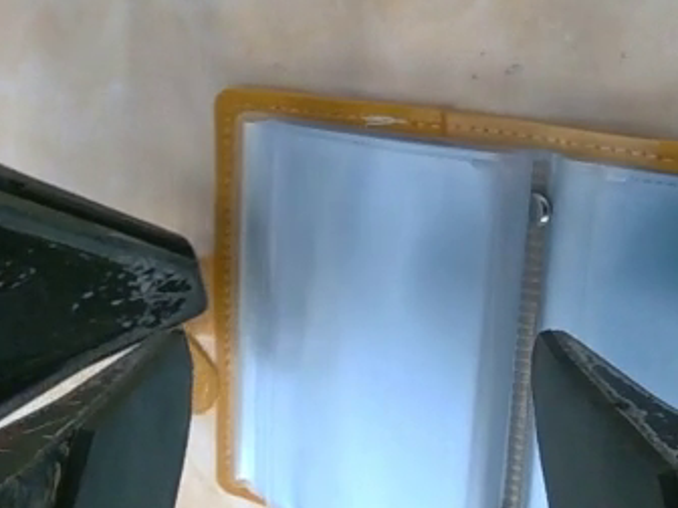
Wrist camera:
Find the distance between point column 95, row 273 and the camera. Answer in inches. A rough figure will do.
I'd say 7 in.

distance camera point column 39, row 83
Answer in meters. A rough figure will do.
I'd estimate 0.24 m.

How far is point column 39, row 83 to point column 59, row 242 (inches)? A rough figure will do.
They're about 4 in apart.

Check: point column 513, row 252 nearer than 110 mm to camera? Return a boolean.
false

